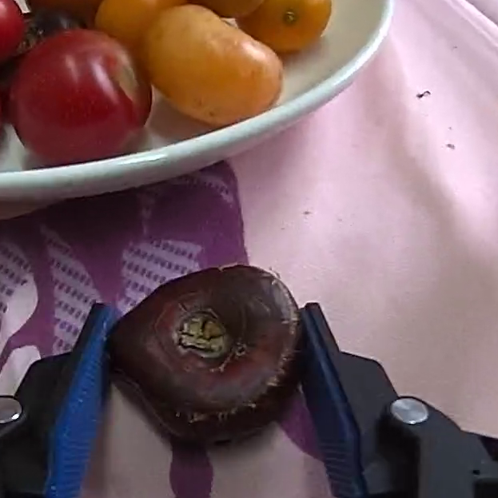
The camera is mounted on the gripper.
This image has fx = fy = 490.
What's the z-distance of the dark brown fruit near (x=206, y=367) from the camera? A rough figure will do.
About 10 centimeters
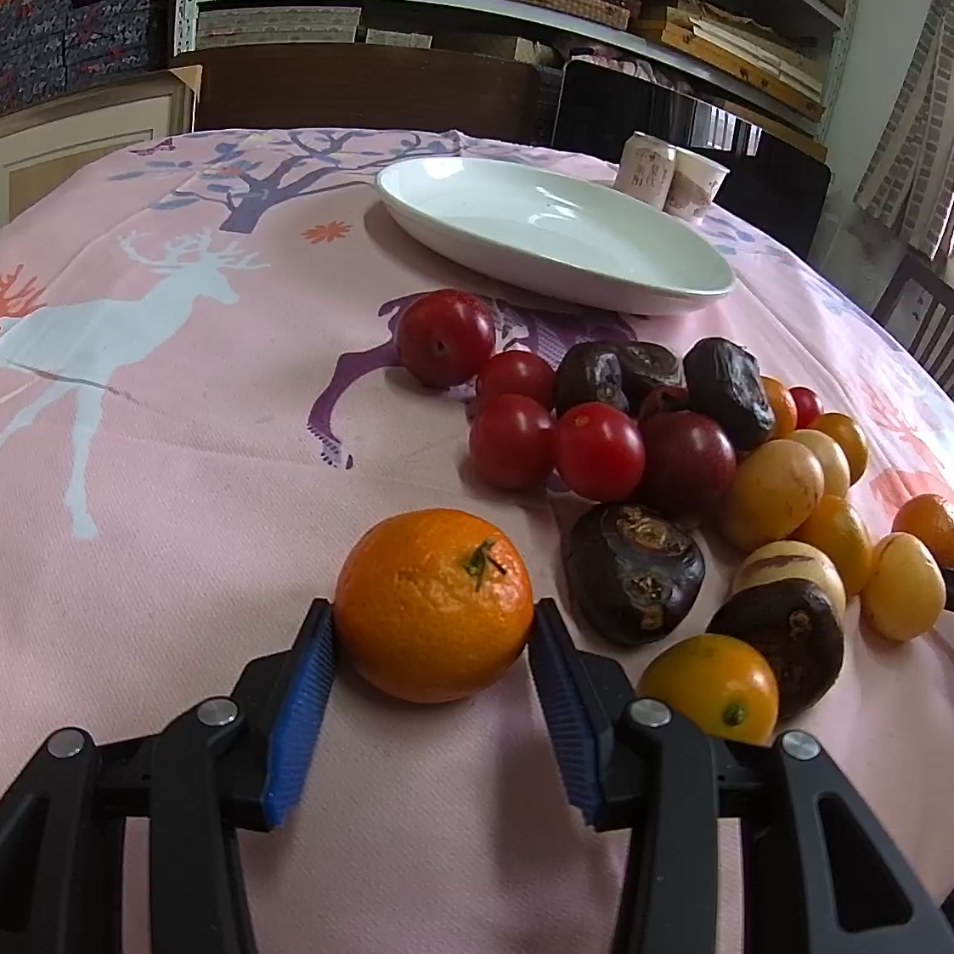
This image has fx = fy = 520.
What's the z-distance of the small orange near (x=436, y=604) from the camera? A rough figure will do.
About 10 centimeters
